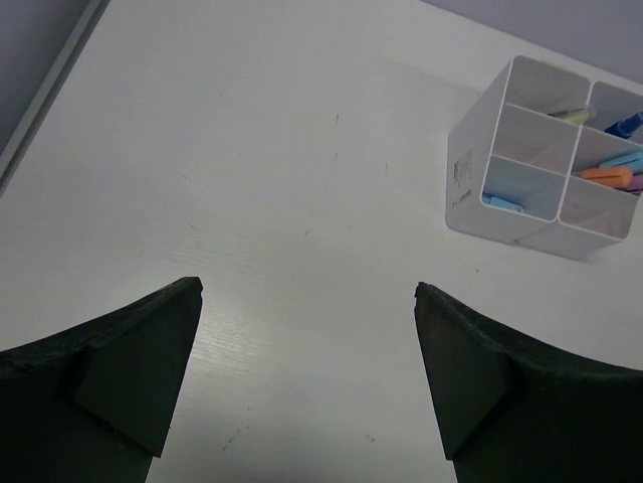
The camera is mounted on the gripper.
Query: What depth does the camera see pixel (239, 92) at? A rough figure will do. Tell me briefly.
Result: Close to 18 in.
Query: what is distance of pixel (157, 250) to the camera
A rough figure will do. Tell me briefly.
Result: I'd estimate 15 in.
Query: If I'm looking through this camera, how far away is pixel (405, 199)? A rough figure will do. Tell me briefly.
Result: Approximately 18 in.
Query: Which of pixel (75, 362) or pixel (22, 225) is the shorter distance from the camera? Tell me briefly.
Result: Pixel (75, 362) sits closer.
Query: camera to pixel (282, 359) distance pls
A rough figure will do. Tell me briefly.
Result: 15 in.
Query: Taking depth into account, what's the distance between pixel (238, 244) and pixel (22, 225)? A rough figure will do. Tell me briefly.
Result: Around 8 in.
